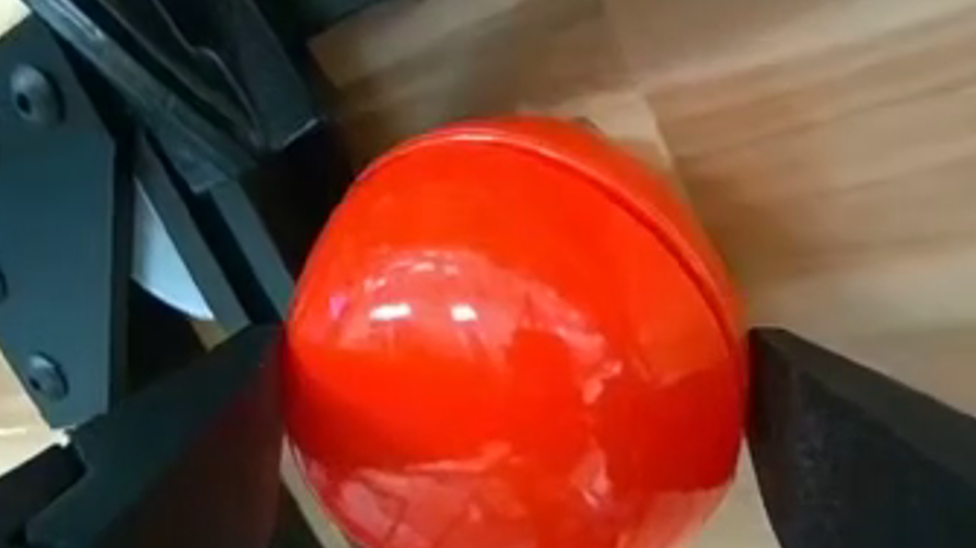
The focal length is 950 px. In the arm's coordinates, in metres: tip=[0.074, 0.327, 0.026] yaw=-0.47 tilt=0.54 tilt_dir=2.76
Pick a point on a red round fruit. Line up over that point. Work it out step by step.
Red round fruit: at (508, 394)
Where the gripper would land: (517, 366)
Gap right in the picture: about 0.005 m
Gap up in the picture: about 0.005 m (measured in the arm's xy plane; from this camera angle, the point appears below the landing spot)
Picture right, in the arm's axes = (cos(yaw), sin(yaw)) = (cos(-0.47), sin(-0.47)) = (0.892, -0.453)
Picture up, in the arm's axes = (-sin(yaw), cos(yaw)) = (0.453, 0.892)
Move = gap right * picture right + gap up * picture up = 0.005 * (0.892, -0.453) + 0.005 * (0.453, 0.892) = (0.007, 0.002) m
Goal = tip + move = (0.074, 0.327) + (0.007, 0.002) = (0.081, 0.329) m
Distance to move = sqrt(0.007^2 + 0.002^2) = 0.007 m
Lined up before moving (within 0.02 m)? 0.007 < 0.02, so yes
